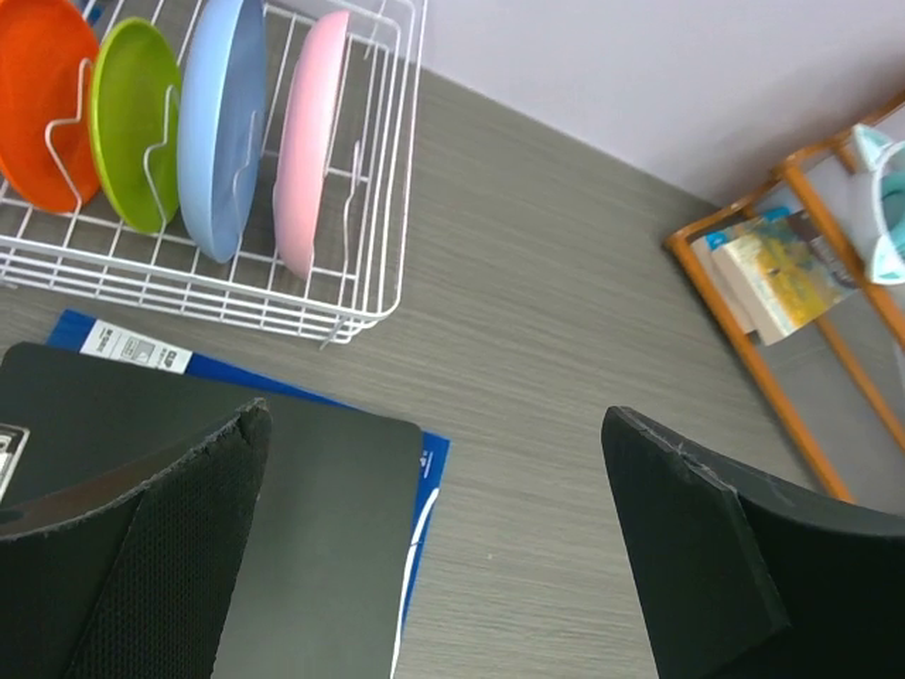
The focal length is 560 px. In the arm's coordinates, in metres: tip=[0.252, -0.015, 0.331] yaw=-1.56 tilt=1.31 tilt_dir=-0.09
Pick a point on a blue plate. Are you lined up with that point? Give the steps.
Blue plate: pixel (224, 183)
Spot straight below the gripper: (294, 524)
Gap right in the picture ≈ -0.087 m
Gap up in the picture ≈ 0.226 m
Picture right, in the arm's axes = (cos(yaw), sin(yaw)) = (cos(-1.56), sin(-1.56)) = (0.011, -1.000)
Picture up, in the arm's axes = (-sin(yaw), cos(yaw)) = (1.000, 0.011)
Move = gap right · picture right + gap up · picture up = -0.087 · (0.011, -1.000) + 0.226 · (1.000, 0.011) = (0.225, 0.089) m
Goal = tip + move = (0.252, -0.015) + (0.225, 0.089) = (0.477, 0.074) m
Length of the move = √(0.225² + 0.089²) = 0.242 m
Lined up (within 0.02 m)? 0.242 ≥ 0.02, so no
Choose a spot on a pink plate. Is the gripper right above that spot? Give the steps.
Pink plate: pixel (306, 128)
Spot straight below the gripper: (294, 524)
Gap right in the picture ≈ -0.040 m (measured parallel to the ground, though from here the point appears right of the landing spot)
Gap up in the picture ≈ 0.210 m
Picture right, in the arm's axes = (cos(yaw), sin(yaw)) = (cos(-1.56), sin(-1.56)) = (0.011, -1.000)
Picture up, in the arm's axes = (-sin(yaw), cos(yaw)) = (1.000, 0.011)
Move = gap right · picture right + gap up · picture up = -0.040 · (0.011, -1.000) + 0.210 · (1.000, 0.011) = (0.210, 0.042) m
Goal = tip + move = (0.252, -0.015) + (0.210, 0.042) = (0.462, 0.027) m
Length of the move = √(0.210² + 0.042²) = 0.214 m
Lined up (within 0.02 m)? 0.214 ≥ 0.02, so no
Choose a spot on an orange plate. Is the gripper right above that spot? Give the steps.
Orange plate: pixel (45, 36)
Spot straight below the gripper: (294, 524)
Gap right in the picture ≈ -0.216 m
Gap up in the picture ≈ 0.306 m
Picture right, in the arm's axes = (cos(yaw), sin(yaw)) = (cos(-1.56), sin(-1.56)) = (0.011, -1.000)
Picture up, in the arm's axes = (-sin(yaw), cos(yaw)) = (1.000, 0.011)
Move = gap right · picture right + gap up · picture up = -0.216 · (0.011, -1.000) + 0.306 · (1.000, 0.011) = (0.304, 0.219) m
Goal = tip + move = (0.252, -0.015) + (0.304, 0.219) = (0.556, 0.204) m
Length of the move = √(0.304² + 0.219²) = 0.375 m
Lined up (within 0.02 m)? 0.375 ≥ 0.02, so no
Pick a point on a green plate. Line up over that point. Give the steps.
Green plate: pixel (136, 70)
Spot straight below the gripper: (294, 524)
Gap right in the picture ≈ -0.157 m
Gap up in the picture ≈ 0.294 m
Picture right, in the arm's axes = (cos(yaw), sin(yaw)) = (cos(-1.56), sin(-1.56)) = (0.011, -1.000)
Picture up, in the arm's axes = (-sin(yaw), cos(yaw)) = (1.000, 0.011)
Move = gap right · picture right + gap up · picture up = -0.157 · (0.011, -1.000) + 0.294 · (1.000, 0.011) = (0.292, 0.160) m
Goal = tip + move = (0.252, -0.015) + (0.292, 0.160) = (0.544, 0.145) m
Length of the move = √(0.292² + 0.160²) = 0.333 m
Lined up before the move (within 0.02 m)? 0.333 ≥ 0.02, so no
